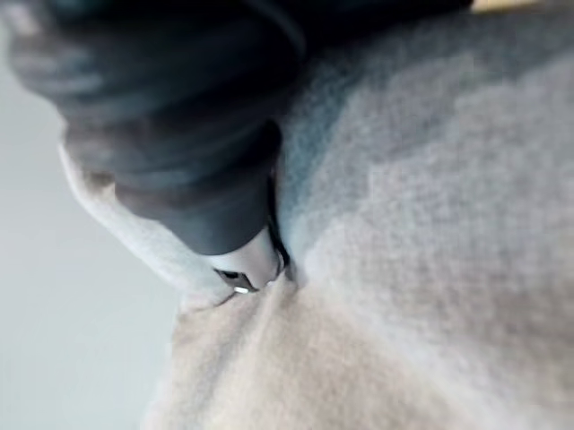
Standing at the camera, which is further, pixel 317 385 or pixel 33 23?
pixel 317 385

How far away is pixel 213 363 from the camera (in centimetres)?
10.5

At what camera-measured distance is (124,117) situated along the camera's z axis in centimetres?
5.3

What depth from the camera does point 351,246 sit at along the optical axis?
0.232ft

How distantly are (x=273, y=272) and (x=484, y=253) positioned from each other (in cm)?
6.4

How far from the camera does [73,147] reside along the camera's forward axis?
0.061 m

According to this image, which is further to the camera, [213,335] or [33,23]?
[213,335]

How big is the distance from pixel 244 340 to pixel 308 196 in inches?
2.26

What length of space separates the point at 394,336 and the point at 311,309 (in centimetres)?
2.7

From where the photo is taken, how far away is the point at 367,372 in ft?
0.222

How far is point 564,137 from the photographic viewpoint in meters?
0.043

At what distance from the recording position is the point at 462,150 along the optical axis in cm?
5.3

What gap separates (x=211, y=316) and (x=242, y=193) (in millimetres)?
74

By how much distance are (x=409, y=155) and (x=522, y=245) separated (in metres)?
0.027

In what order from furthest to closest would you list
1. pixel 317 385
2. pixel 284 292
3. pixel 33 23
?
pixel 284 292 > pixel 317 385 > pixel 33 23

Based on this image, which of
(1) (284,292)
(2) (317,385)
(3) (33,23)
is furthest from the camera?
(1) (284,292)

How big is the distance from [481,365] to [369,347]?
0.99 inches

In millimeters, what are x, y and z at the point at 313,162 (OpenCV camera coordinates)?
(10, -17, 74)

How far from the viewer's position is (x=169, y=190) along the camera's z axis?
2.52 inches

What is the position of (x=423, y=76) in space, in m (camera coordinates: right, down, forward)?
(0.030, -0.030, 0.056)

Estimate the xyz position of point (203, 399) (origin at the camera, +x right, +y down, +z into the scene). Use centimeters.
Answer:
(-2.7, 6.4, 10.0)

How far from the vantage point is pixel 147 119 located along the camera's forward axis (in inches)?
2.10

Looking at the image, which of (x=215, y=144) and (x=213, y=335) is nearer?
(x=215, y=144)
